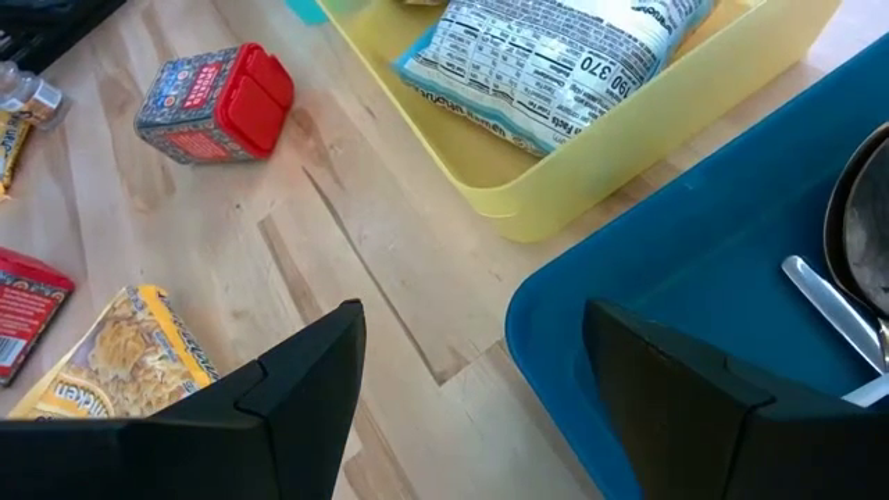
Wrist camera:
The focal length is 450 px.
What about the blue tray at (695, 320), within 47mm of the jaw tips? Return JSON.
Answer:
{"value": false}
